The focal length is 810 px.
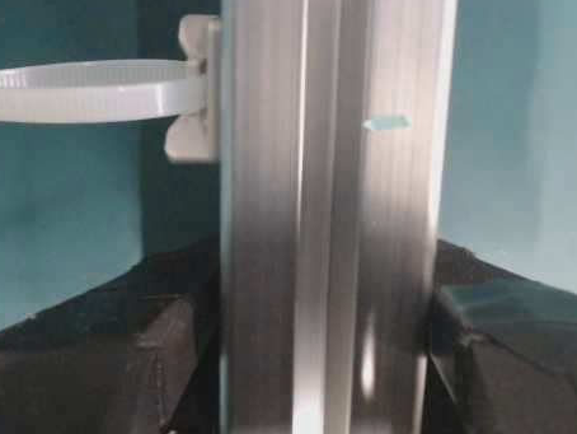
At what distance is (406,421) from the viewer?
117 millimetres

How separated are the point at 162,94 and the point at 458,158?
0.07 metres

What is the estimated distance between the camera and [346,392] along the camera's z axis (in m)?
0.12

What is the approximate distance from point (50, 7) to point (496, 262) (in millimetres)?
98

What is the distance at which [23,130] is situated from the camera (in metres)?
0.15

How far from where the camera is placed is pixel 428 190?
11.0 cm

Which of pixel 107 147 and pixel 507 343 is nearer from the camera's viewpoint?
pixel 507 343

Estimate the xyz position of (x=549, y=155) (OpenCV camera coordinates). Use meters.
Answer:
(0.051, -0.012, 0.155)

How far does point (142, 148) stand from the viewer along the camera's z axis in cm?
15.4

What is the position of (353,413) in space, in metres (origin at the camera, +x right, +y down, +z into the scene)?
(0.009, 0.028, 0.116)

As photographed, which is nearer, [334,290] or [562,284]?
[334,290]

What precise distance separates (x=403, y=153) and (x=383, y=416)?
1.50 inches

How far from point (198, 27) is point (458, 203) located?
67 mm

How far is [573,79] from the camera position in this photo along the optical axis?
0.15 metres

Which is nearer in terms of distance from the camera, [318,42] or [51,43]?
[318,42]

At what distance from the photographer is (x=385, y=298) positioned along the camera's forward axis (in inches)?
4.42

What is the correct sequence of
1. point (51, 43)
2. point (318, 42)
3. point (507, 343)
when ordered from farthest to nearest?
point (51, 43)
point (318, 42)
point (507, 343)

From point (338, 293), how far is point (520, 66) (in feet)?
0.21

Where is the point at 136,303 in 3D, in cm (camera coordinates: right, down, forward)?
(-1.8, 1.0, 9.7)

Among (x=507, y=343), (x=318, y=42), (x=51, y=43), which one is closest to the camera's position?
(x=507, y=343)

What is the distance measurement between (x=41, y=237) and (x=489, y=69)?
0.09 m

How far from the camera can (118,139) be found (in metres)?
0.15

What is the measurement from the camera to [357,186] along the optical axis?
0.11m
